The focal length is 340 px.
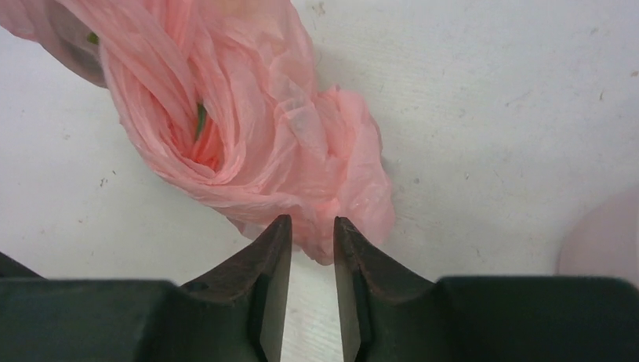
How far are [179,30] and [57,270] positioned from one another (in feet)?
1.018

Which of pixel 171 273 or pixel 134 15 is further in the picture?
pixel 171 273

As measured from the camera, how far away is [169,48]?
0.496 ft

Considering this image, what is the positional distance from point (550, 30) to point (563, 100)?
0.064 meters

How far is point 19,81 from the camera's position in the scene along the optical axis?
424mm

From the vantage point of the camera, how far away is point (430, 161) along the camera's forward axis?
0.901 ft

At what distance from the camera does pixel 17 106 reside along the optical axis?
1.355 feet

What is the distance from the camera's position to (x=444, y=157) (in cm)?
27.3

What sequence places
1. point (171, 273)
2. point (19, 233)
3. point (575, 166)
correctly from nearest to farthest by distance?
point (575, 166)
point (171, 273)
point (19, 233)

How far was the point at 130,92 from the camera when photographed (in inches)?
5.83

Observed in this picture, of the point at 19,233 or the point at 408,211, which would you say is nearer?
the point at 408,211

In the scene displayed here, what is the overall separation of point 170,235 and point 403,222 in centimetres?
21.1

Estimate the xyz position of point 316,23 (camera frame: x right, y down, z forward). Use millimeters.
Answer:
(-3, -157, 338)

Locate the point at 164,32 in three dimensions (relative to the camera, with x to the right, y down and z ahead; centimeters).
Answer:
(-6.9, -6.6, 15.1)

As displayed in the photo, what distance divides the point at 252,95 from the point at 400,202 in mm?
155

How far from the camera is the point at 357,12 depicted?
1.080ft

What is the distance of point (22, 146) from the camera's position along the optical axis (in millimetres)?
393
